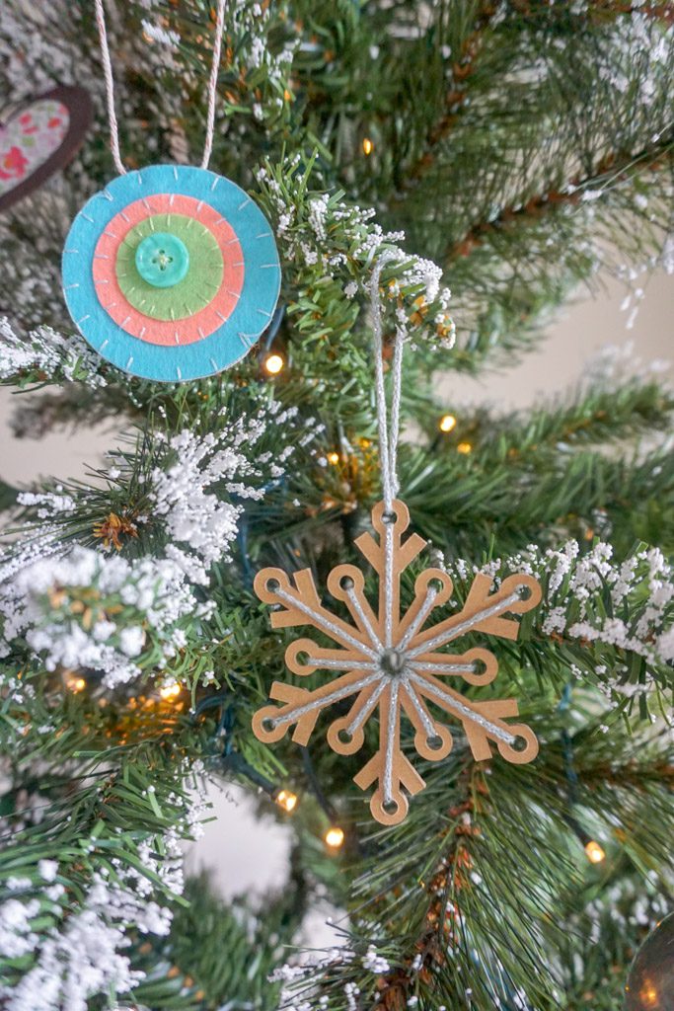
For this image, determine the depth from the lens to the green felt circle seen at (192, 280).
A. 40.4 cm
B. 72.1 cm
A. 40.4 cm

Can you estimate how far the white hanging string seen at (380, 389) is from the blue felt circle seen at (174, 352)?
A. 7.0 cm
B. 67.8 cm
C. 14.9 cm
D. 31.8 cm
A. 7.0 cm

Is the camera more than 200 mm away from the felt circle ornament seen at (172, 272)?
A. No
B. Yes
B. Yes

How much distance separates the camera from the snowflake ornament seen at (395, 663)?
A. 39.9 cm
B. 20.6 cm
A. 39.9 cm

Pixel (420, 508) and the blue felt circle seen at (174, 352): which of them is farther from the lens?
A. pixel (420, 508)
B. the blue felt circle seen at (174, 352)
A. pixel (420, 508)

